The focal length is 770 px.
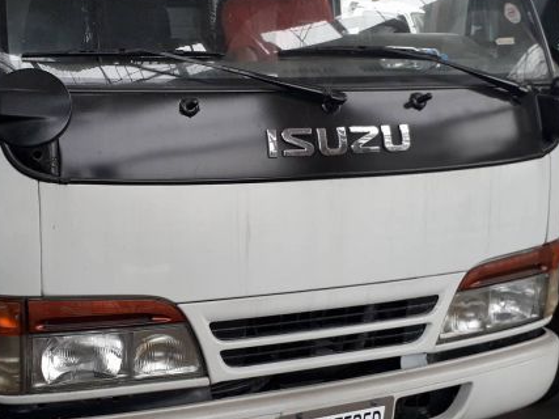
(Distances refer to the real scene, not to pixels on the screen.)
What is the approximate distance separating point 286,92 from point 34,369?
0.91 meters

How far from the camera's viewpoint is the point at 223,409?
195 cm

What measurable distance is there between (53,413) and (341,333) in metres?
0.77

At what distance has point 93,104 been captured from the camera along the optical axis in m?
1.73

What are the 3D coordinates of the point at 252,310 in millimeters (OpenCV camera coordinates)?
(-71, 254, 1958)

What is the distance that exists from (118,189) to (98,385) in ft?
1.59

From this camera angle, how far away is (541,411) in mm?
3451

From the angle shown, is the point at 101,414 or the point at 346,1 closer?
the point at 101,414

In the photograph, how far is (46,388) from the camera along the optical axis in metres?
1.81

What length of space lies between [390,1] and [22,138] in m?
1.31

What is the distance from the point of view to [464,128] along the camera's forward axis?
2163mm

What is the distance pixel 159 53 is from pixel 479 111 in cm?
91

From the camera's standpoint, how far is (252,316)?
196cm

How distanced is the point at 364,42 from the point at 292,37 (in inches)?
9.0

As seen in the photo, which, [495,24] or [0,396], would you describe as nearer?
[0,396]

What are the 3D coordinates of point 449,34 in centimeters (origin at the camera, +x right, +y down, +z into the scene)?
(52, -54, 240)

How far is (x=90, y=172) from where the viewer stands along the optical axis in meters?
1.72

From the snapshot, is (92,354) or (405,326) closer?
(92,354)

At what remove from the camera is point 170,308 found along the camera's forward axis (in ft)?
6.14

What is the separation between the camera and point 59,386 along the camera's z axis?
182 centimetres

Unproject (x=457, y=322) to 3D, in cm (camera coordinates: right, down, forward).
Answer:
(51, 32, 231)
